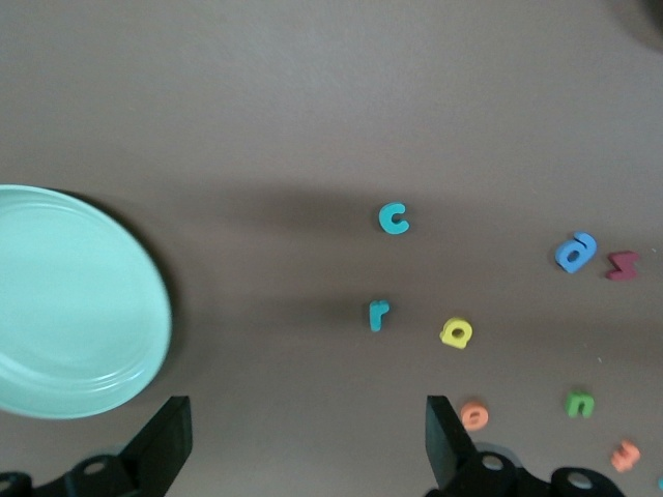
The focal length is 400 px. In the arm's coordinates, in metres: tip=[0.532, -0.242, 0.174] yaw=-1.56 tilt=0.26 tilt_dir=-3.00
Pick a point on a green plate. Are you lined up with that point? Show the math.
Green plate: at (86, 305)
Spot straight below the gripper: (314, 256)
Error right in the picture ≈ -0.189 m
Error up in the picture ≈ -0.034 m
Picture right, in the arm's axes = (cos(yaw), sin(yaw)) = (cos(-1.56), sin(-1.56)) = (0.011, -1.000)
Picture up, in the arm's axes = (-sin(yaw), cos(yaw)) = (1.000, 0.011)
Move = error right × picture right + error up × picture up = -0.189 × (0.011, -1.000) + (-0.034) × (1.000, 0.011) = (-0.036, 0.189) m
New position = tip + move = (0.532, -0.242) + (-0.036, 0.189) = (0.496, -0.053) m
Length of the move = √((-0.036)² + 0.189²) = 0.192 m
Lined up (within 0.02 m)? 0.192 ≥ 0.02, so no
